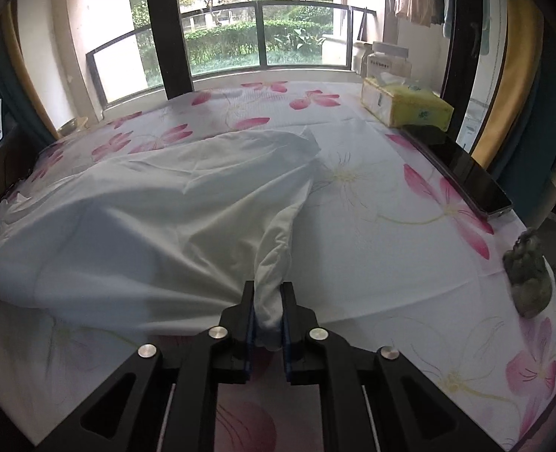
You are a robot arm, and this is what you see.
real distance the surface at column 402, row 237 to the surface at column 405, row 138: 16.6 cm
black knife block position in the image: not in this picture
